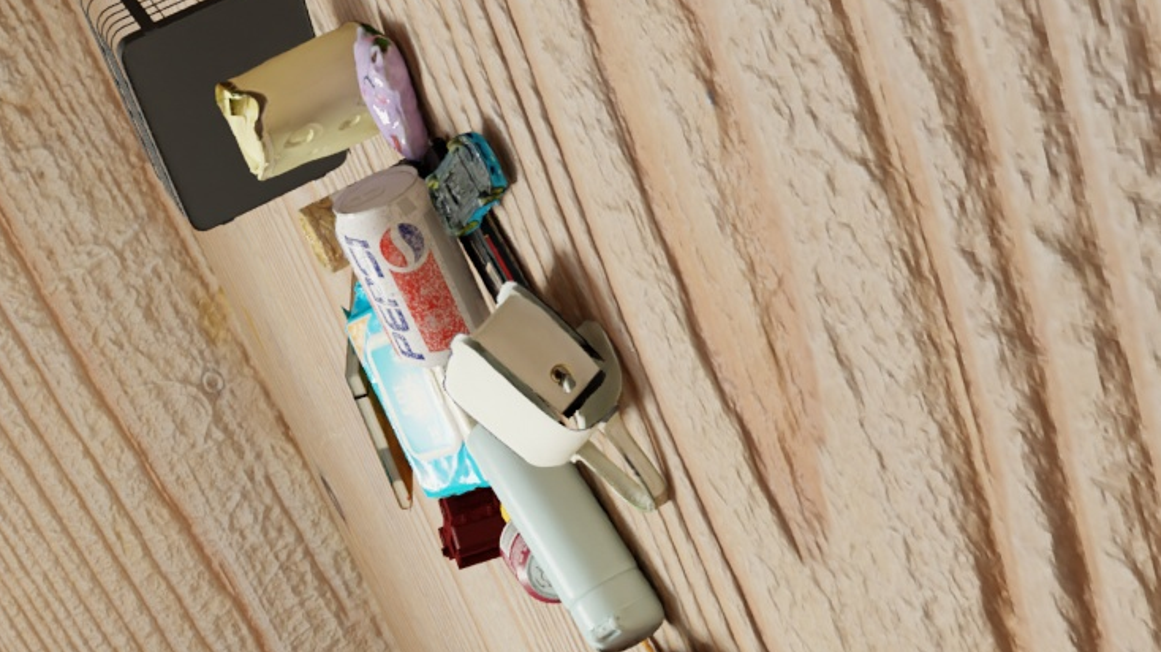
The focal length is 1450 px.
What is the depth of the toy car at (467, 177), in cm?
97.2
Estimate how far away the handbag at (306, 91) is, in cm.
112.1
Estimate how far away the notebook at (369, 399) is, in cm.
141.3
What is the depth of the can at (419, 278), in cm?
106.7
